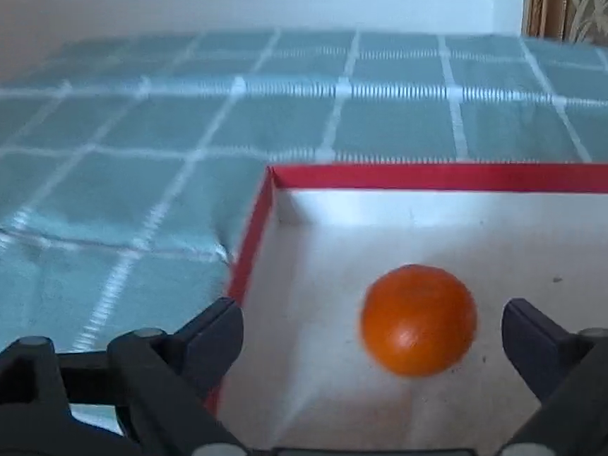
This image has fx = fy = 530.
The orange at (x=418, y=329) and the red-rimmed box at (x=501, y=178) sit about 0.118m from each other.
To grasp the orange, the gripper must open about 0.042m.
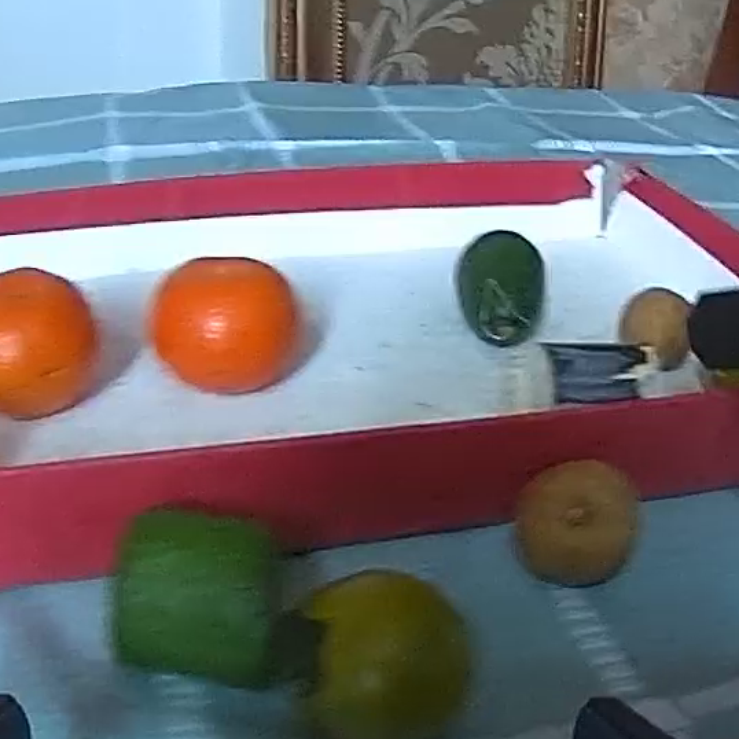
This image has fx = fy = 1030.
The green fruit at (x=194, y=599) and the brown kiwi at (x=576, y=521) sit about 0.084m from each other.
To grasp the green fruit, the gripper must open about 0.031m.
